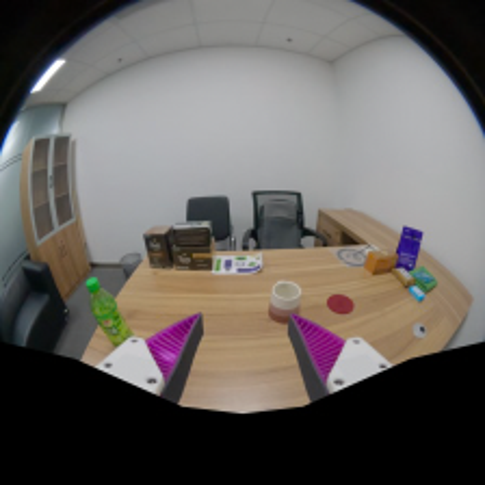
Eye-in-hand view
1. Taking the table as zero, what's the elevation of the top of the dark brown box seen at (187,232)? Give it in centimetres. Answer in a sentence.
The top of the dark brown box seen at (187,232) is 17.0 centimeters above the table.
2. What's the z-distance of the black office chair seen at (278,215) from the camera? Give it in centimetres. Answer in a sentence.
The photo places the black office chair seen at (278,215) at a depth of 139.2 centimeters.
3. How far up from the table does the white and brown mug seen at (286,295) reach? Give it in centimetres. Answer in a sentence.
In this pose, the height of the white and brown mug seen at (286,295) is 7.8 centimeters.
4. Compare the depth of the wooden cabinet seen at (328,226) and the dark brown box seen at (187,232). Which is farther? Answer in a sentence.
Looking at the wooden cabinet seen at (328,226) and the dark brown box seen at (187,232), the one further back is the wooden cabinet.
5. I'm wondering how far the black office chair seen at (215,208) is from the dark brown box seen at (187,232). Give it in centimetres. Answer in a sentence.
The real-world distance between the dark brown box seen at (187,232) and the black office chair seen at (215,208) is approximately 100.4 centimeters.
